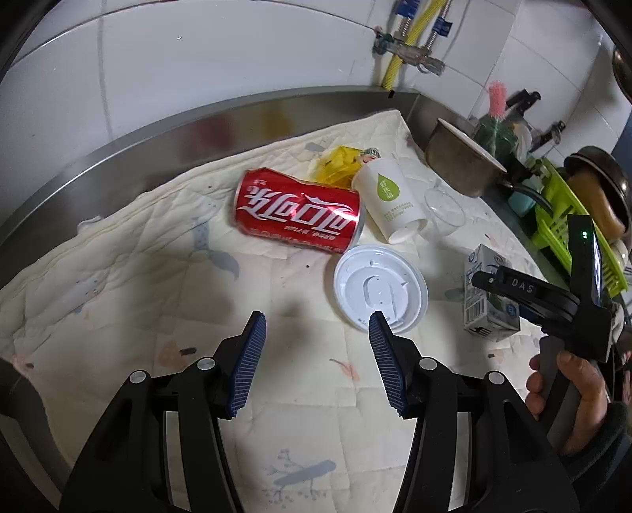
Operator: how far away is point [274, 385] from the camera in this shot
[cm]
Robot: 16.1
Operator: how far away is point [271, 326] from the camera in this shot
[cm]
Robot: 18.9
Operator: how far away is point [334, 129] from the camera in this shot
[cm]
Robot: 31.6
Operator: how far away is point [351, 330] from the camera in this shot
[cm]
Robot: 20.3
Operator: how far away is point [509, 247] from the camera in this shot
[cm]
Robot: 35.5
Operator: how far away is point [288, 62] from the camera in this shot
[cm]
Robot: 20.3
